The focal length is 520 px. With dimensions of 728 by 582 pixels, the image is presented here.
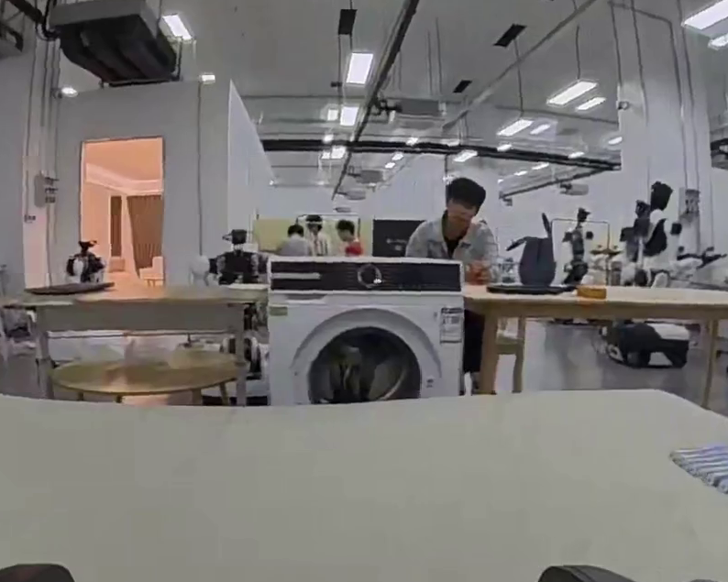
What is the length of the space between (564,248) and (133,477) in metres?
7.319

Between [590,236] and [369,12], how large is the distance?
204.06 inches

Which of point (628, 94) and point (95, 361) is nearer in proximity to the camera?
point (95, 361)

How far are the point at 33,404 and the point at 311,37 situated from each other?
8.903m

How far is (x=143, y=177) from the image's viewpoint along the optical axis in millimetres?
6166

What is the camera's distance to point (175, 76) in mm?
6225

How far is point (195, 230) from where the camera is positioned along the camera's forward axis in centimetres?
619.2

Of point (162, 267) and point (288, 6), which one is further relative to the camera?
point (288, 6)

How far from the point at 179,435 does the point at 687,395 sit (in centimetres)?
354.4

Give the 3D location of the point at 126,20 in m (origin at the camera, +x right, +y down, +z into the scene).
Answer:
(-2.339, -2.830, 4.528)

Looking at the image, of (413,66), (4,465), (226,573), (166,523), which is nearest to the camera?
(226,573)

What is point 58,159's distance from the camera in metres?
5.754

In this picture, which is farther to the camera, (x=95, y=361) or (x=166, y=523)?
(x=95, y=361)

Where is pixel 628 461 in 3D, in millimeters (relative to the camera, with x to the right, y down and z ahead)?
(408, 248, 704)

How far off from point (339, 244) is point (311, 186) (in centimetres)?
212.2

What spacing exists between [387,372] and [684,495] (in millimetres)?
1083

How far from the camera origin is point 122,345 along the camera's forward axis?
76.30 inches

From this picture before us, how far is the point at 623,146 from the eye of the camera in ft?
21.277

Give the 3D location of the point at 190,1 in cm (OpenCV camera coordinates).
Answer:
(-266.7, -475.9, 734.2)

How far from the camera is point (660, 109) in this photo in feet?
19.403

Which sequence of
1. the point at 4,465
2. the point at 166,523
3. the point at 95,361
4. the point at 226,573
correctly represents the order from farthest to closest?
1. the point at 95,361
2. the point at 4,465
3. the point at 166,523
4. the point at 226,573

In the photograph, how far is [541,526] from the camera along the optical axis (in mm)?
533

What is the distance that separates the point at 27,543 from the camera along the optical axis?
0.424 metres
